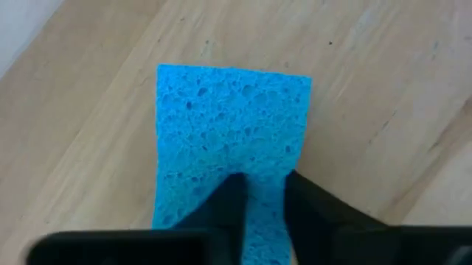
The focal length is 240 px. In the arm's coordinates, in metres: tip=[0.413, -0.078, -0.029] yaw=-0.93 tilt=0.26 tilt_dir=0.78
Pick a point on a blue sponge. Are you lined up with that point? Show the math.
Blue sponge: pixel (229, 140)
Spot straight below the gripper: (259, 176)
Gap right in the picture ≈ -0.012 m
Gap up in the picture ≈ 0.019 m
Picture right, in the arm's axes = (cos(yaw), sin(yaw)) = (cos(-0.93), sin(-0.93)) = (0.598, -0.802)
Picture up, in the arm's axes = (-sin(yaw), cos(yaw)) = (0.802, 0.598)
Move = gap right × picture right + gap up × picture up = -0.012 × (0.598, -0.802) + 0.019 × (0.802, 0.598) = (0.008, 0.021) m
Goal = tip + move = (0.413, -0.078) + (0.008, 0.021) = (0.421, -0.057) m
Length of the move = √(0.008² + 0.021²) = 0.022 m
Lined up (within 0.02 m)? 0.022 ≥ 0.02, so no
